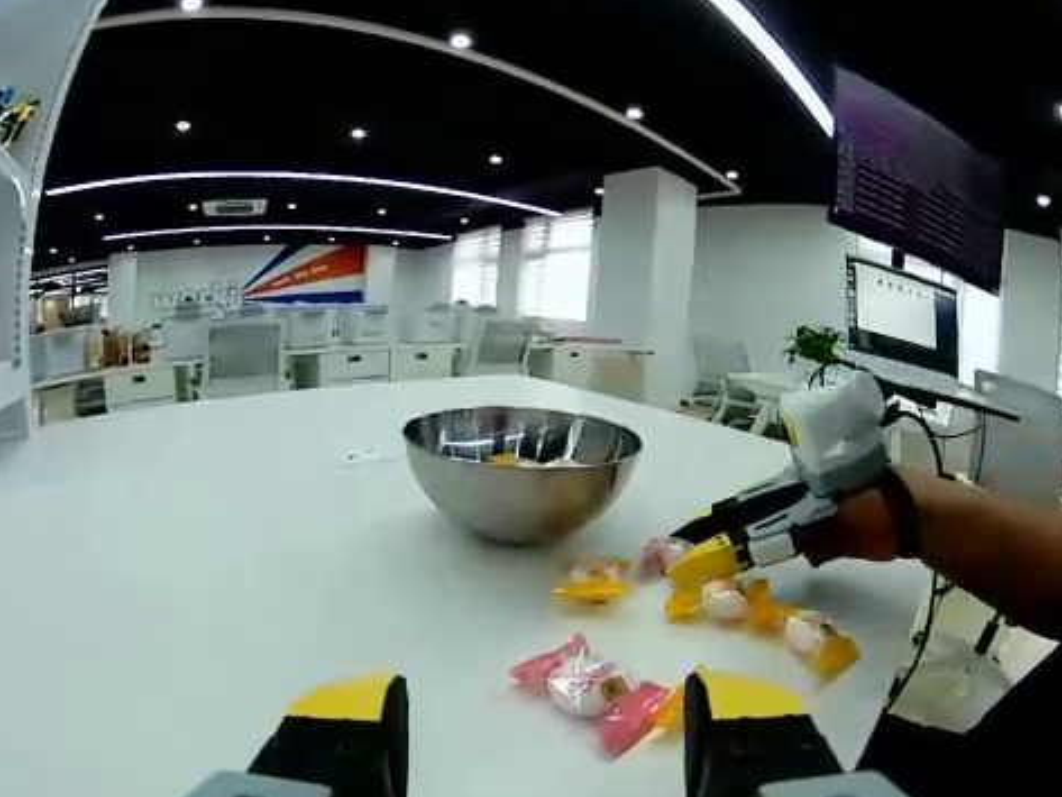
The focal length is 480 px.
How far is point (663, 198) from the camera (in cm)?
396.4
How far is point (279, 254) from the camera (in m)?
6.016
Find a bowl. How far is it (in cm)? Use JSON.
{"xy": [524, 501], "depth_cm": 31.9}
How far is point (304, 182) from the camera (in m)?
4.698
